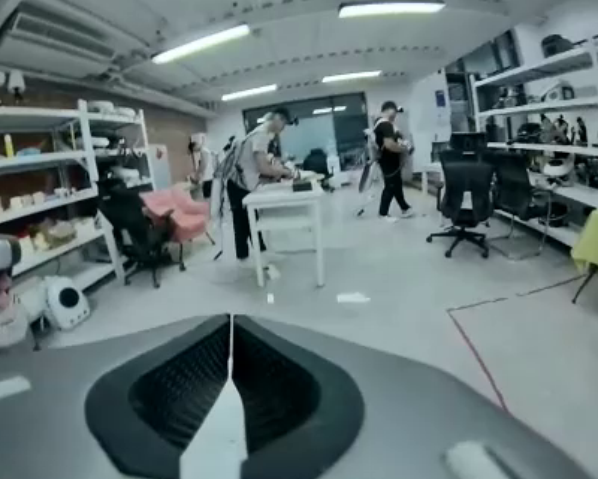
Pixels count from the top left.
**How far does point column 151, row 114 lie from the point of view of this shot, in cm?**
roughly 343.0 centimeters

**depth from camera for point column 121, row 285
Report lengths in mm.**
roughly 1940 millimeters

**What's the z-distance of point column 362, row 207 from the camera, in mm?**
roughly 4135 millimeters

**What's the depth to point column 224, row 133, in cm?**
roughly 481.9 centimeters

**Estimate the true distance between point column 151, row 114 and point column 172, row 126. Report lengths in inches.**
roughly 26.9 inches

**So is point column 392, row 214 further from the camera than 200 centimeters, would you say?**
yes

